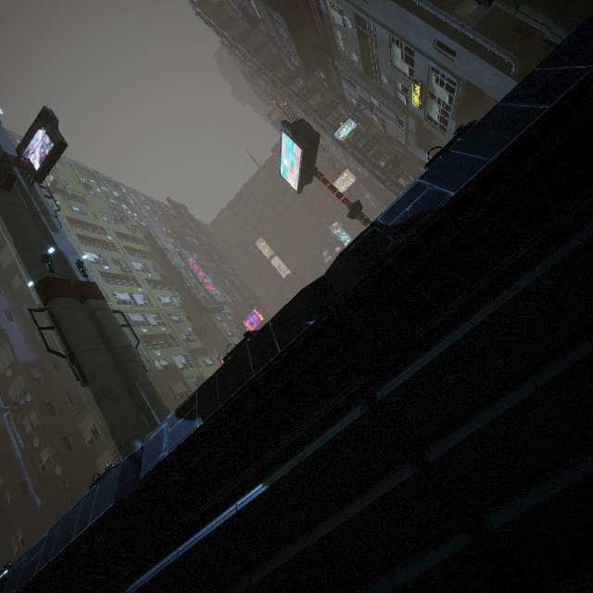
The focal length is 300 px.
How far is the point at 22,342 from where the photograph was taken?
2380cm

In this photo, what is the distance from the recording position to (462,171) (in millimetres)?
4523

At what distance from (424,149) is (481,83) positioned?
9.75 m

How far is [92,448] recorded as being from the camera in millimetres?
21406

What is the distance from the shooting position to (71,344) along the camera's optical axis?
10578 mm

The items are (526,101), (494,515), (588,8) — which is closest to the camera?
(494,515)

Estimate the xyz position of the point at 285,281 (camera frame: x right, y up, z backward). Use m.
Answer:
(-2.39, 3.43, -66.56)

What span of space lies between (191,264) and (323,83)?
29317mm

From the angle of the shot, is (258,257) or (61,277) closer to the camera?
(61,277)

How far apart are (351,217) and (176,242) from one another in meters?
45.3

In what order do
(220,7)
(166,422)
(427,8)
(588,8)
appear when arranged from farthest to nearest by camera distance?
(220,7) → (427,8) → (588,8) → (166,422)

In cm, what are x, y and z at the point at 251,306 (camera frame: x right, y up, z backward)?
(-788, -171, -5197)

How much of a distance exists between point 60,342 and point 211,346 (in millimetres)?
32671

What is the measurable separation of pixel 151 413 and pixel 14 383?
67.5 ft

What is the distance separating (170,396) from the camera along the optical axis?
27.2 meters

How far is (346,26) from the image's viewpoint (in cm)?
1906

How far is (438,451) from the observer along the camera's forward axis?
3.82 meters

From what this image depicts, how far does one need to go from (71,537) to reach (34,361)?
901 inches

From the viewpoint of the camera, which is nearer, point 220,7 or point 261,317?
point 220,7

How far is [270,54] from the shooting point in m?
36.0

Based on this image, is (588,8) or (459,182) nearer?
(459,182)

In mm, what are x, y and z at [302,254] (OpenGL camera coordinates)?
(1352, 9464, -66562)

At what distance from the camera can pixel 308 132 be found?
15859 mm
